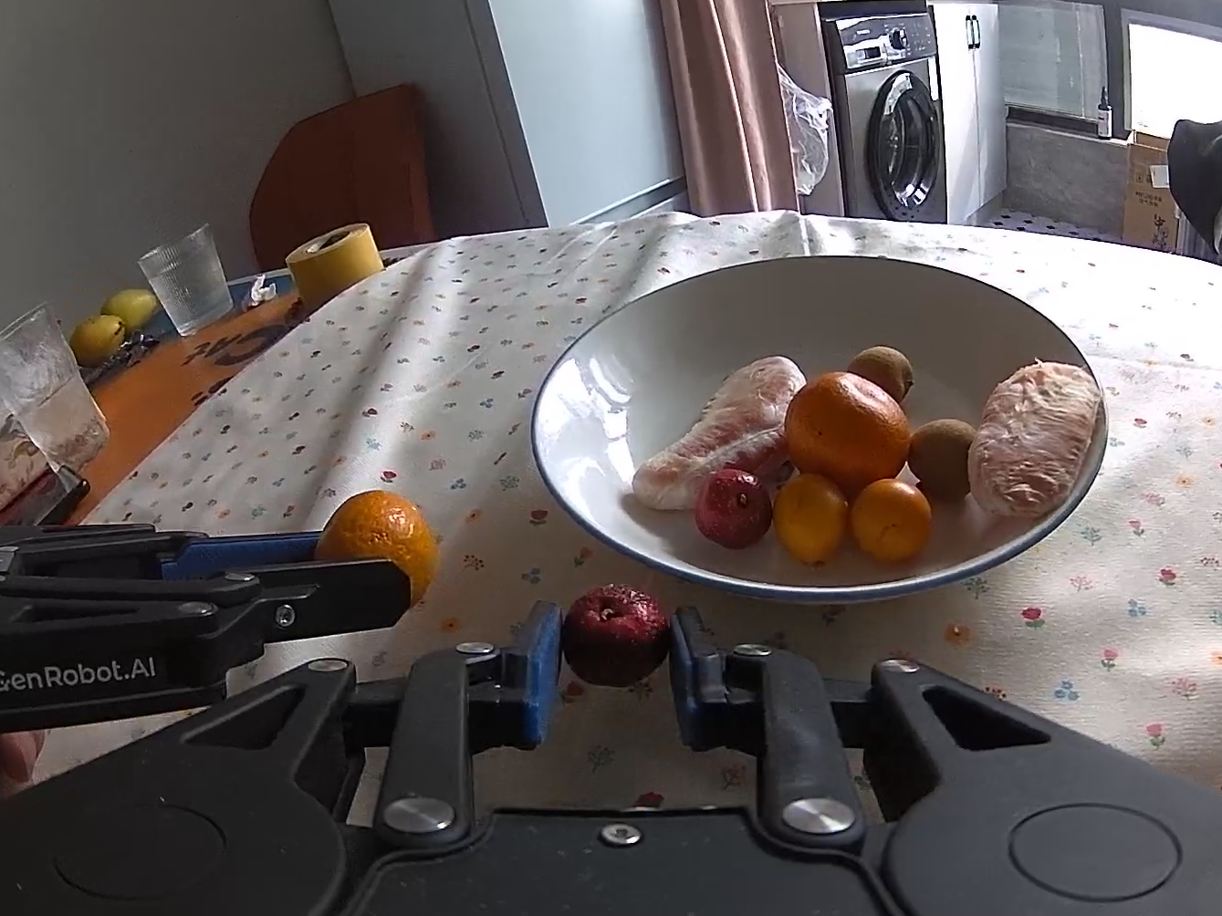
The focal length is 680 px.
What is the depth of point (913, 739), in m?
0.068
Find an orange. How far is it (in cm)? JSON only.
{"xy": [370, 523], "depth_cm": 17.7}
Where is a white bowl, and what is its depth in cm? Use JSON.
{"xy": [638, 379], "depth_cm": 28.8}
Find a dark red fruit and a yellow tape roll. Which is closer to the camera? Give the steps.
Dark red fruit: at (618, 629), depth: about 12.3 cm
Yellow tape roll: at (334, 259), depth: about 51.8 cm
Comparison: 12.3 < 51.8
Closer to the camera: dark red fruit
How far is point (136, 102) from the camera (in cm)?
90.8
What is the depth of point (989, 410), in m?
0.190
